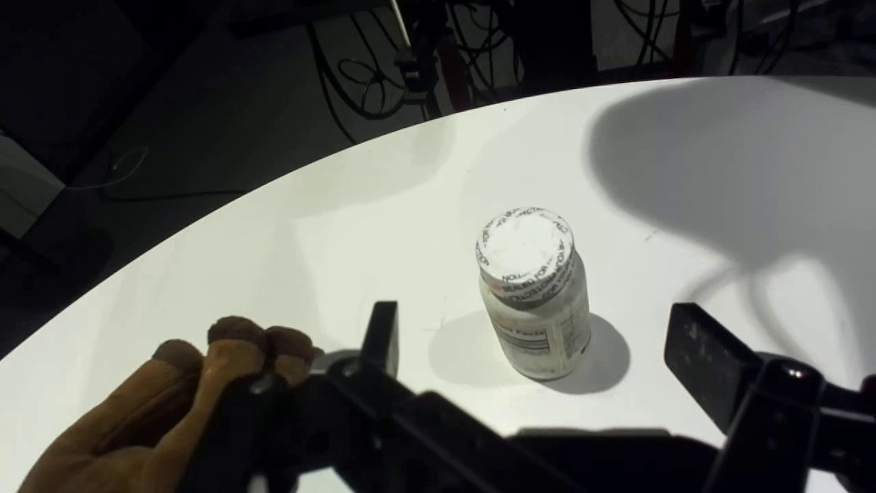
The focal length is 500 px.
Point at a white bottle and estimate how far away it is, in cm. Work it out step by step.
Position in the image: (537, 318)
Edges: (486, 309), (585, 278)
Span in pixels = √((585 − 486)² + (309 − 278)²) = 104 px
Physical span ≈ 4.4 cm
Depth = focal length × physical span ÷ span in pixels = 500 × 4.4 ÷ 104 = 21.2 cm
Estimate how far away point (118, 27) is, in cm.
235.9
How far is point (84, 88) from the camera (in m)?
2.181
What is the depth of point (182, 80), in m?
2.345
